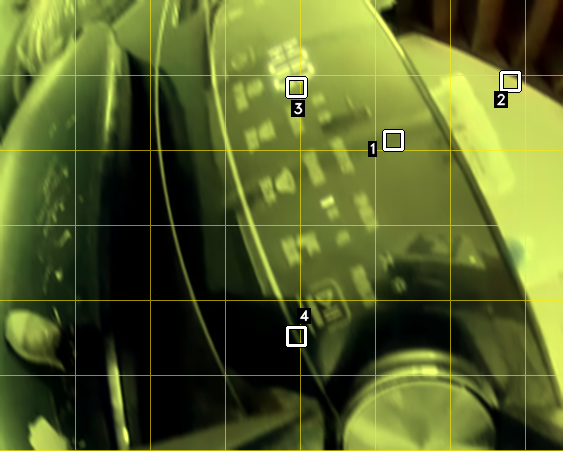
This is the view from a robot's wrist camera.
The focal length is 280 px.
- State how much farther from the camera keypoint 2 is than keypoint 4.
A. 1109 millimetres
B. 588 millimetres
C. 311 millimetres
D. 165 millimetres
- A.
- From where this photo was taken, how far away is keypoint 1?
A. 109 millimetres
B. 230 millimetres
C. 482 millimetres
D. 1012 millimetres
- A.
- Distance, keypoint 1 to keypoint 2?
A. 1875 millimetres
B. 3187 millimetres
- A.
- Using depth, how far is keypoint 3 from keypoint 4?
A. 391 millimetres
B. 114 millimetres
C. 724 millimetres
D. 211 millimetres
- B.
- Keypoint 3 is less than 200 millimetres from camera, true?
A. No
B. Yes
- B.
